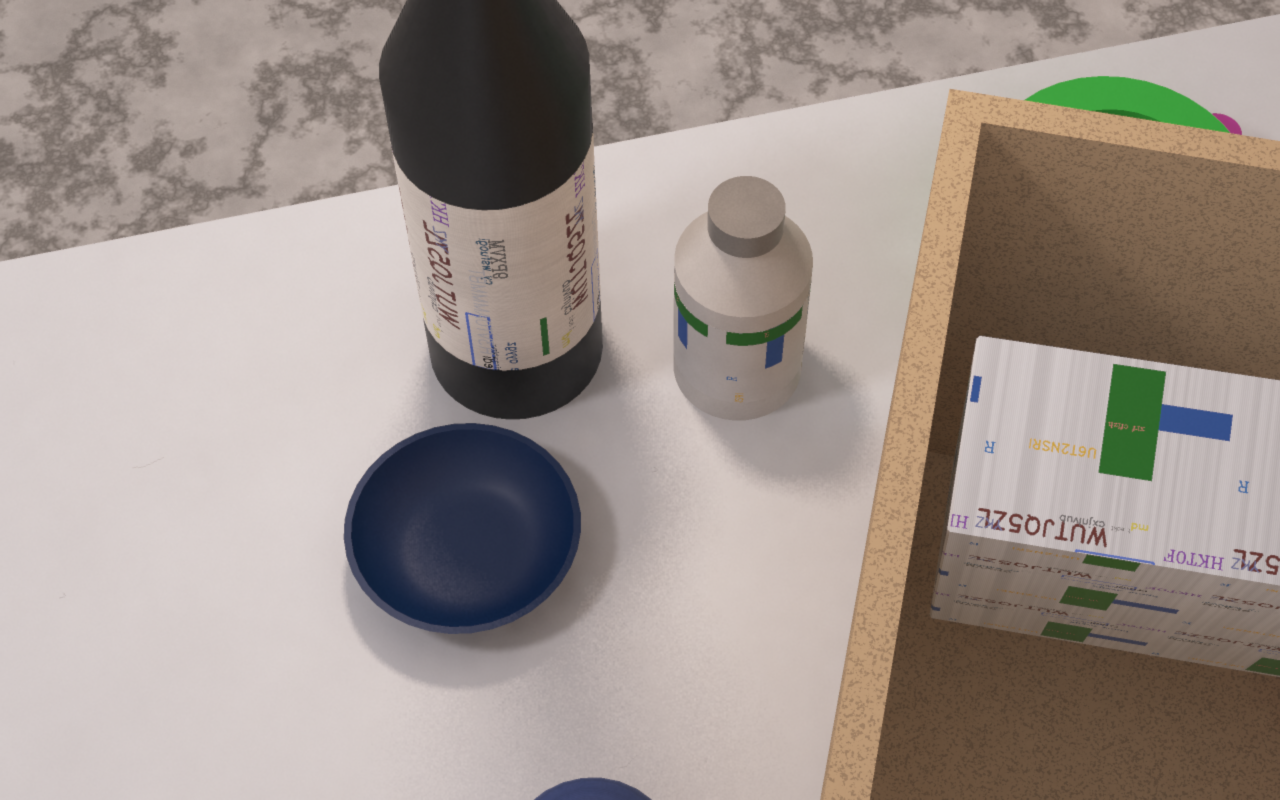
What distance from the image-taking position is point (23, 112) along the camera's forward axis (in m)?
2.106

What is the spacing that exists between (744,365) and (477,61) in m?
0.198

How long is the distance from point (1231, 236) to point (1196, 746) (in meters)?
0.212

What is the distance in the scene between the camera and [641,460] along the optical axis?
2.815 feet

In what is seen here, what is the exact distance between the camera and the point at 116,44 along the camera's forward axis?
215.2cm

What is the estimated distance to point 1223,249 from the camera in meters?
0.700

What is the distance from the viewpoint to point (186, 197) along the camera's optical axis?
2.047 m

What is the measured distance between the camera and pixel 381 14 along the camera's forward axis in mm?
2171

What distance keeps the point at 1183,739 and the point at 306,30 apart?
5.165ft

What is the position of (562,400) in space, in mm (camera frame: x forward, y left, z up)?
(868, 33, 0)

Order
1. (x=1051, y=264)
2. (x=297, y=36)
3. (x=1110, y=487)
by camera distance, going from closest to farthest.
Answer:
(x=1110, y=487)
(x=1051, y=264)
(x=297, y=36)

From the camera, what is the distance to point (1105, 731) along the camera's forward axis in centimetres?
79.0

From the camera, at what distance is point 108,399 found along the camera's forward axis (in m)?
0.876

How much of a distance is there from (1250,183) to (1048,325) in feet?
0.369

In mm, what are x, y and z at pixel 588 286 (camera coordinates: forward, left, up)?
(820, 21, 46)

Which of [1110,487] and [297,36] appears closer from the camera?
[1110,487]

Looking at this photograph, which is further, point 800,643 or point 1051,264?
point 800,643

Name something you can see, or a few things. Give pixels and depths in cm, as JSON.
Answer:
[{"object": "bowl", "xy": [462, 528], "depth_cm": 83.8}]
